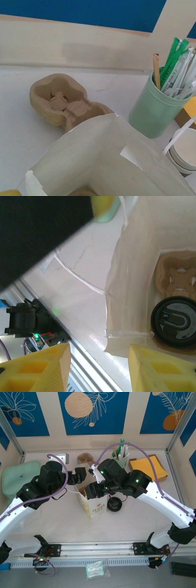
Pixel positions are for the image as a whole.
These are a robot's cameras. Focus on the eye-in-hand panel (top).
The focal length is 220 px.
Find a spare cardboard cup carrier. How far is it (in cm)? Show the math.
Position in the image: (59, 100)
Opposite edges: (51, 124), (82, 86)
Apparent span = sqrt((82 - 51)**2 + (124 - 86)**2) = 49 px
Actual span ~ 10.8 cm
Depth = focal length * actual span / apparent span = 220 * 10.8 / 49 = 48.5 cm
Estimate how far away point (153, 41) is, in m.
0.672
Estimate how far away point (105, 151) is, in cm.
30.2
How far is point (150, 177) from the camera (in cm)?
26.2
